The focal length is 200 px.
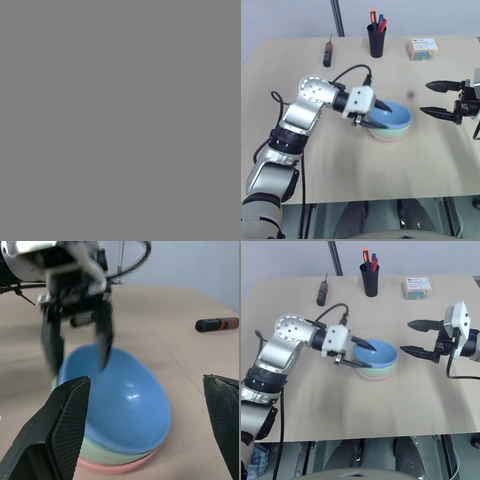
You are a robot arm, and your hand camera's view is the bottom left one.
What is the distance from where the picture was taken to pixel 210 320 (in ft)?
1.741

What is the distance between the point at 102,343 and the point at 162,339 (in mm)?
321

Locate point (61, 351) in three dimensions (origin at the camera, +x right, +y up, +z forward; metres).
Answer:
(-0.058, 0.009, 0.201)

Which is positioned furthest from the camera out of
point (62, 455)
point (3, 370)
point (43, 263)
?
point (3, 370)

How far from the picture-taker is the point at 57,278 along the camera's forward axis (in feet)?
0.635

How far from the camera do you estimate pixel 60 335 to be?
0.681 feet

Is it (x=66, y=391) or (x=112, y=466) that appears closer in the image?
(x=66, y=391)

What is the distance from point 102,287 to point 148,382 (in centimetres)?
13.7

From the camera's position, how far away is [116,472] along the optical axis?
8.29 inches

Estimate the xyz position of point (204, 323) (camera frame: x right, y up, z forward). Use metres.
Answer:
(0.230, 0.099, 0.520)

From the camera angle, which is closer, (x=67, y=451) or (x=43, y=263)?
(x=67, y=451)

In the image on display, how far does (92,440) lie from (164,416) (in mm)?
97

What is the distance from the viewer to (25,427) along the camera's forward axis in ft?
0.212

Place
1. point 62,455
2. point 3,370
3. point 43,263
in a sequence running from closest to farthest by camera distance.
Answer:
point 62,455
point 43,263
point 3,370

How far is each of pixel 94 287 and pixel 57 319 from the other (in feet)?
0.176

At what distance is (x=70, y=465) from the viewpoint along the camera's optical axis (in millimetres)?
72

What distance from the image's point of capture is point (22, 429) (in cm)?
6.4

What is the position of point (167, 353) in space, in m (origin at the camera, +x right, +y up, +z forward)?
(0.107, 0.016, 0.438)

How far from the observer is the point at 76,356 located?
0.655 feet

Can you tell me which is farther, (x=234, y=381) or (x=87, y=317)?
(x=87, y=317)

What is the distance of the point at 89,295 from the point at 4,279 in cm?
12.7

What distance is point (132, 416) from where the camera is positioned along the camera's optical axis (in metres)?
0.245

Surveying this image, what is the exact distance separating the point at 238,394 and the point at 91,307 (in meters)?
0.165
